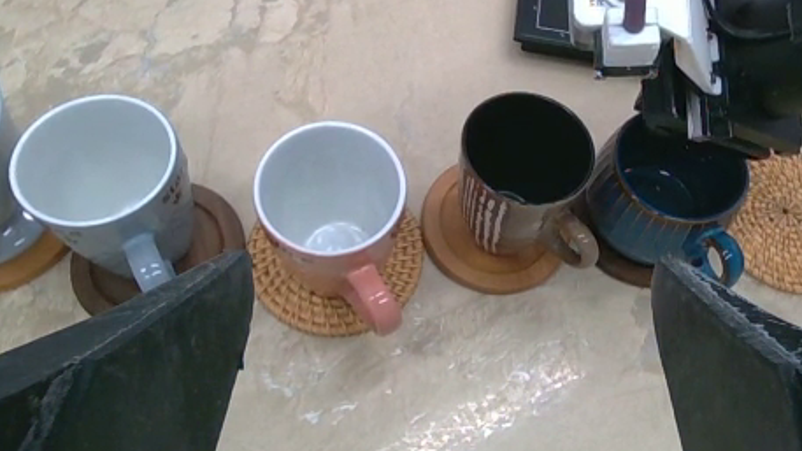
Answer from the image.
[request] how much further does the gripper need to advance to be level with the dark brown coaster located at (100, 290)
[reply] around 10.9 cm
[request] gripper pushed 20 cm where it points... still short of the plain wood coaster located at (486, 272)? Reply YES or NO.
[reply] NO
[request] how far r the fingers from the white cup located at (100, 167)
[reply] around 26.0 cm
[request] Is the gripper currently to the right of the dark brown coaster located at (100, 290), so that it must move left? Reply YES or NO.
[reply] YES
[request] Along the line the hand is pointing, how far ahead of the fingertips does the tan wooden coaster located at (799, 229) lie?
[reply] around 17.7 cm
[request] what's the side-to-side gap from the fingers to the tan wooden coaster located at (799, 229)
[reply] right: 20.9 cm
